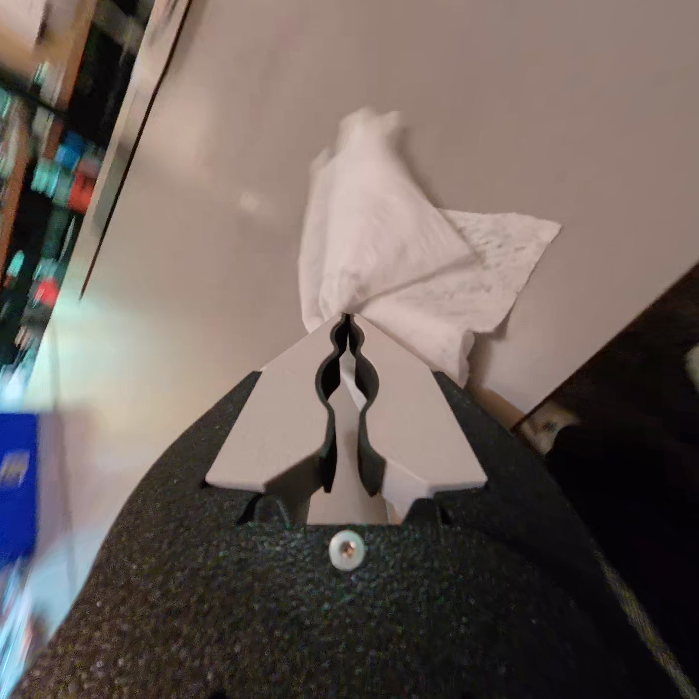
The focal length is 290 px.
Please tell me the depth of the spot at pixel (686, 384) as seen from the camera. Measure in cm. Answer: 21.6
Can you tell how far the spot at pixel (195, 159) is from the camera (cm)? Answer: 30.1
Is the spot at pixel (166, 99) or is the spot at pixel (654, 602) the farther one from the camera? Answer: spot at pixel (166, 99)
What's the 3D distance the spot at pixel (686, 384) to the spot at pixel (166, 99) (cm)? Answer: 61.7
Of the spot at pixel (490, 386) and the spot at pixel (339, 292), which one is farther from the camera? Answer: spot at pixel (339, 292)
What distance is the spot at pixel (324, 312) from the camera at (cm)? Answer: 15.6
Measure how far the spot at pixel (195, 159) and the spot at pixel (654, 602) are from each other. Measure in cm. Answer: 50.0
